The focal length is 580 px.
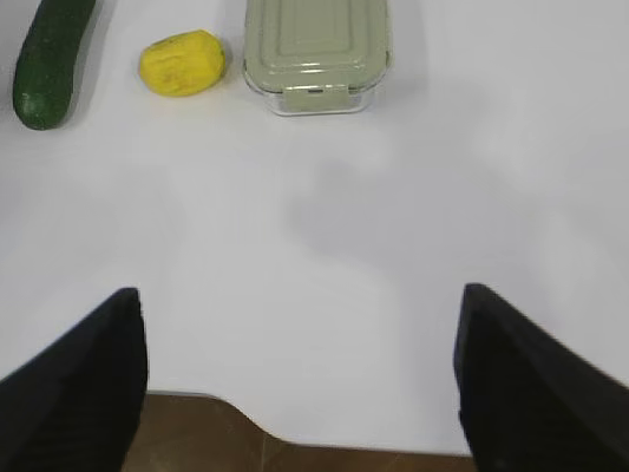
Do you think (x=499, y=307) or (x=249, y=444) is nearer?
(x=499, y=307)

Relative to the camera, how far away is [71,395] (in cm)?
8.5

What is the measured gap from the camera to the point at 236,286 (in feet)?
1.321

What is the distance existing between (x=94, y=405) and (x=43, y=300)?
35.6 centimetres

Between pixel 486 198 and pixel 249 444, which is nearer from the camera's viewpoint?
pixel 486 198

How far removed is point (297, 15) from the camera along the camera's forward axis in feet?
1.385

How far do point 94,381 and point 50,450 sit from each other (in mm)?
16

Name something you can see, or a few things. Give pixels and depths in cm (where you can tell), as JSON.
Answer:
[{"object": "lemon", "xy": [182, 61], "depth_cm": 44.0}, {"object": "lunch box", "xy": [318, 28], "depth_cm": 41.4}, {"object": "notch", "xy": [242, 419]}, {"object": "cucumber", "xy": [56, 45], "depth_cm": 46.4}]

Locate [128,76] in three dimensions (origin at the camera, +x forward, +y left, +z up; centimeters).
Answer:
(48.8, 16.0, 13.7)

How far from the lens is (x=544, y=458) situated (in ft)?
0.277

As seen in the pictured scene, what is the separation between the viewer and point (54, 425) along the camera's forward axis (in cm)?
7.9

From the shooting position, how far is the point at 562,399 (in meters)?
0.080

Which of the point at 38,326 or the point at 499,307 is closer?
the point at 499,307

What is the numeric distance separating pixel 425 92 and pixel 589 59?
128 millimetres

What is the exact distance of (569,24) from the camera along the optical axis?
465 millimetres

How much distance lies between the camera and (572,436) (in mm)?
76

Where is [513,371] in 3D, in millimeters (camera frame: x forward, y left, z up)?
(94, -31, -21)

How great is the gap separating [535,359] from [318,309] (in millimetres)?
303
